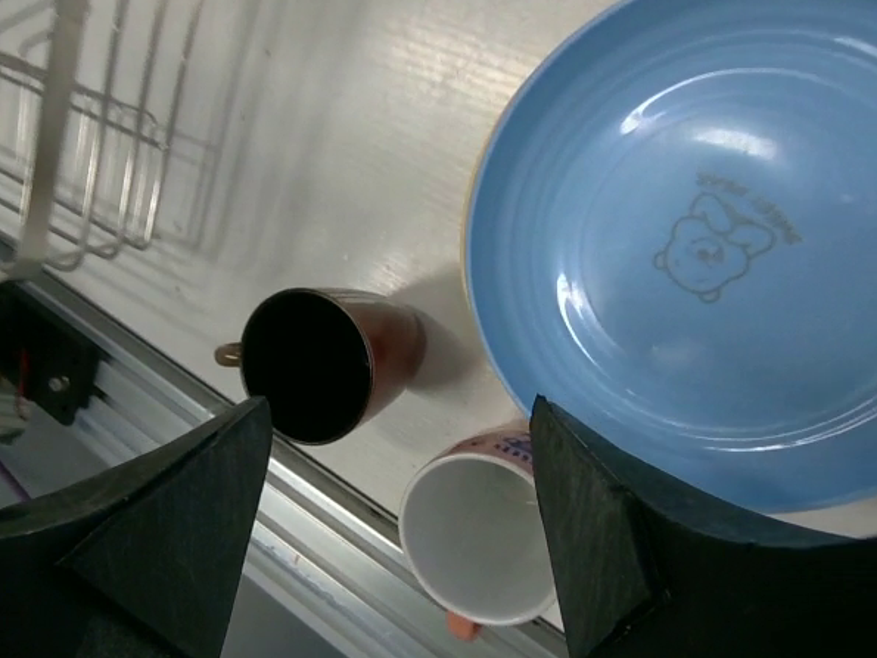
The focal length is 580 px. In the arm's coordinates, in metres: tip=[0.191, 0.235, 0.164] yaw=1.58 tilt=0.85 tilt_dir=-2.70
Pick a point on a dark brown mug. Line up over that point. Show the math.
Dark brown mug: pixel (329, 353)
Spot straight below the gripper: (530, 351)
Error right in the picture ≈ -0.091 m
Error up in the picture ≈ -0.002 m
Picture right, in the arm's axes = (cos(yaw), sin(yaw)) = (cos(1.58), sin(1.58)) = (-0.009, 1.000)
Picture up, in the arm's axes = (-sin(yaw), cos(yaw)) = (-1.000, -0.009)
Move = error right × picture right + error up × picture up = -0.091 × (-0.009, 1.000) + (-0.002) × (-1.000, -0.009) = (0.003, -0.091) m
New position = tip + move = (0.191, 0.235) + (0.003, -0.091) = (0.194, 0.144) m
Distance to move = √(0.003² + (-0.091)²) = 0.091 m
Already lined up (within 0.02 m)? 0.091 ≥ 0.02, so no
